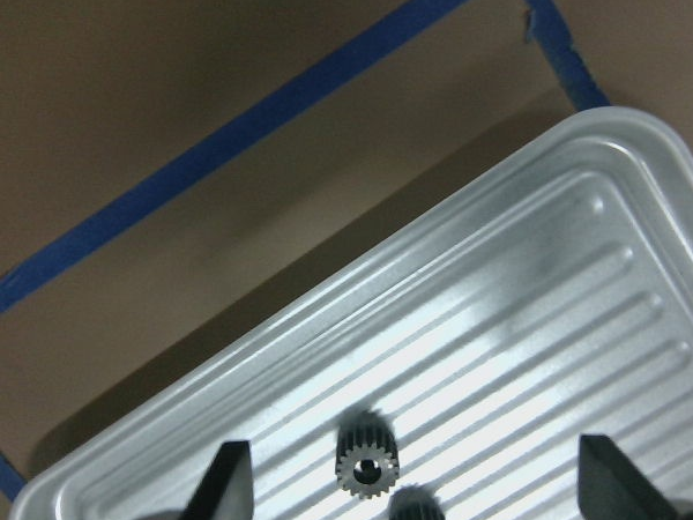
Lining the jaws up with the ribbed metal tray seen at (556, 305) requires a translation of 5 centimetres to the right and 4 centimetres up.
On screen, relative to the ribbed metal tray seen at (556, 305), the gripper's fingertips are lower.
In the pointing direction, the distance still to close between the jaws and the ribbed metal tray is 2 centimetres.
